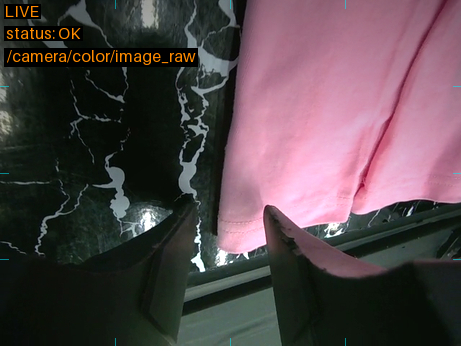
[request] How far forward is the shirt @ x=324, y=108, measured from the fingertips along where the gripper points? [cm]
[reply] 4.3
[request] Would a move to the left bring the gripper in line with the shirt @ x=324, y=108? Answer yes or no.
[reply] no
